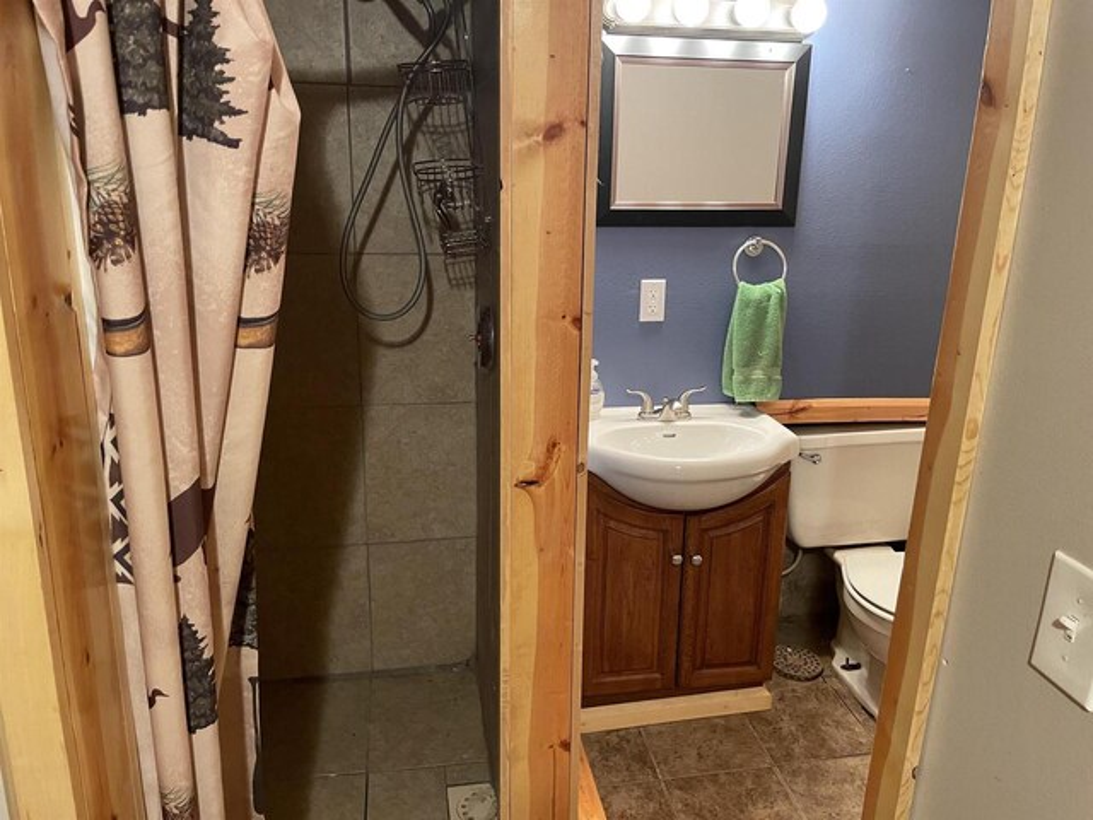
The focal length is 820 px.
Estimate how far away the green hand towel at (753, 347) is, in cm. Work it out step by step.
Edge pixels: (758, 282), (750, 403)
Actual span ≈ 35.1 cm
Span in pixels = √((758 - 750)² + (403 - 282)²) = 121 px
Distance = focal length · actual span / span in pixels = 820 · 35.1 / 121 = 237.9 cm
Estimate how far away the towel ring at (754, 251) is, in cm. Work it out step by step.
Edge pixels: (731, 261), (788, 261)
Actual span ≈ 16.6 cm
Span in pixels = 788 - 731 = 57 px
Distance = focal length · actual span / span in pixels = 820 · 16.6 / 57 = 238.8 cm
